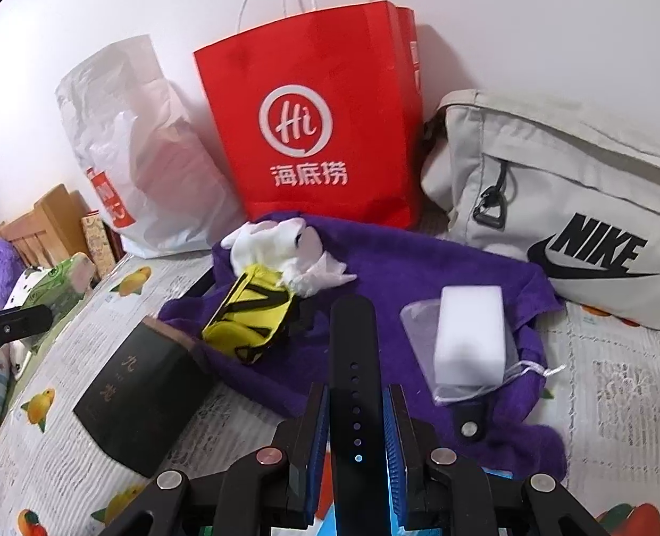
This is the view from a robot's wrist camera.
Quick sanity check: point (565, 122) more than 46 centimeters out from the camera?
A) Yes B) No
B)
What's the distance between point (257, 269) and point (463, 425)?
A) 44.4 centimeters B) 24.4 centimeters C) 13.4 centimeters D) 80.6 centimeters
B)
Estimate the camera's range to point (420, 136).
A) 7.8 centimeters B) 16.5 centimeters C) 74.5 centimeters D) 35.1 centimeters
D)
Looking at this photo, is point (526, 354) or point (296, 62) farther from where the picture was taken?
A) point (296, 62) B) point (526, 354)
A)
Compare the depth of point (463, 425) and point (372, 375). Which is farther?
A) point (372, 375) B) point (463, 425)
B)
Give an estimate of the distance between point (296, 62) and point (420, 136).
A) 11.5 centimeters B) 5.7 centimeters C) 16.3 centimeters D) 8.1 centimeters
C)
Give the 3D distance separating point (526, 354) and point (372, 375).
A) 3.3 centimeters B) 7.1 centimeters C) 15.6 centimeters
C)
